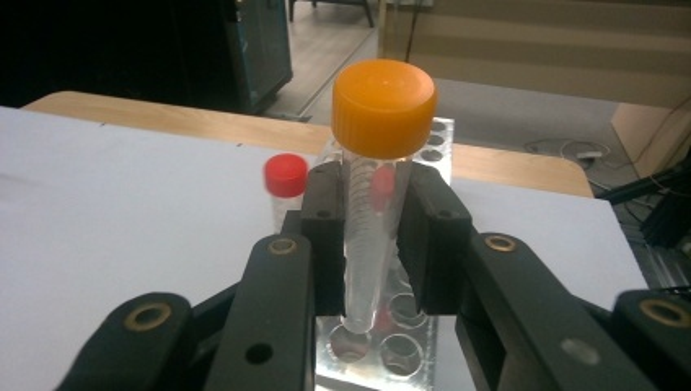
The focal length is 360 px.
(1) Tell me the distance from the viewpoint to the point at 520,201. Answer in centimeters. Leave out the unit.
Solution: 35.1
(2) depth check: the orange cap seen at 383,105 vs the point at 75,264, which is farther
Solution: point at 75,264
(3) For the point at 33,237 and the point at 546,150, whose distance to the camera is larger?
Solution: point at 546,150
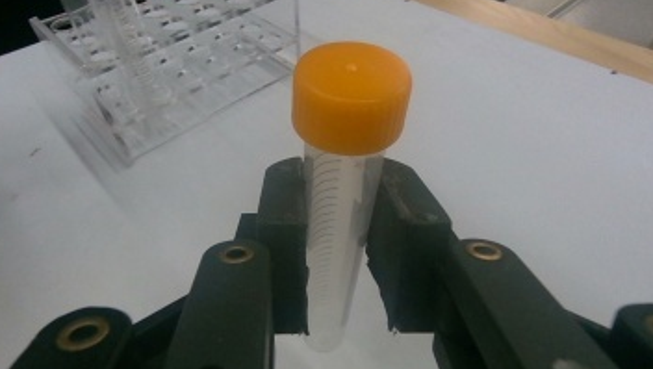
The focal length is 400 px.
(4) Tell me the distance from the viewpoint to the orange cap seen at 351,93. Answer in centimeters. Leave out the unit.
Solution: 5.8
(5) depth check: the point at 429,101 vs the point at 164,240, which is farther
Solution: point at 429,101
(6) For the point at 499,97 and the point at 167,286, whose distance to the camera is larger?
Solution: point at 499,97
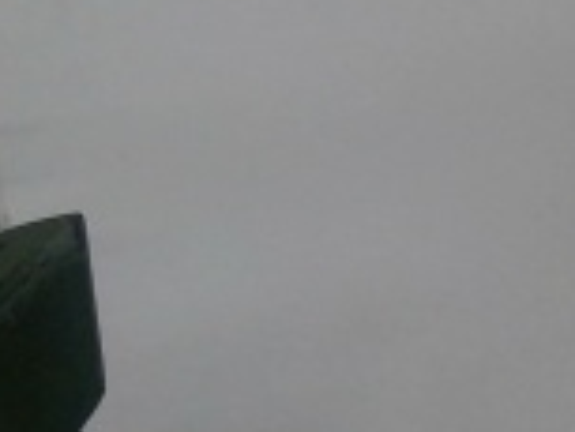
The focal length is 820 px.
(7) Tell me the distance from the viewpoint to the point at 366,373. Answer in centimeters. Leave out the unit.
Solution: 22.6
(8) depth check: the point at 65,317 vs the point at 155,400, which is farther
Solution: point at 155,400
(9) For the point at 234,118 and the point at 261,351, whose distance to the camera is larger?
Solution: point at 234,118
